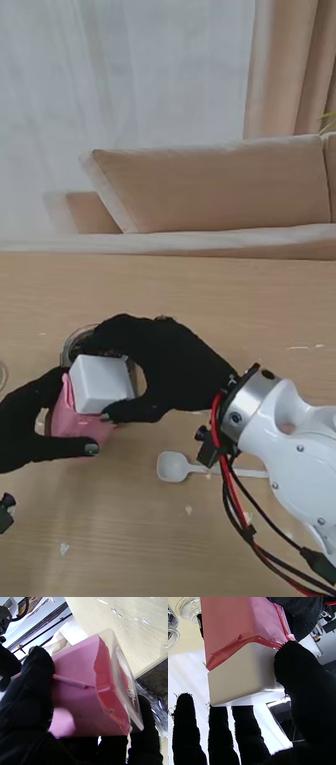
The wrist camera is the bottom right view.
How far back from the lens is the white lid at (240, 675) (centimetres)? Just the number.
9.4
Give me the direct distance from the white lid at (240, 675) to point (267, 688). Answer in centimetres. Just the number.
1.9
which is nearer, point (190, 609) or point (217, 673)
point (217, 673)
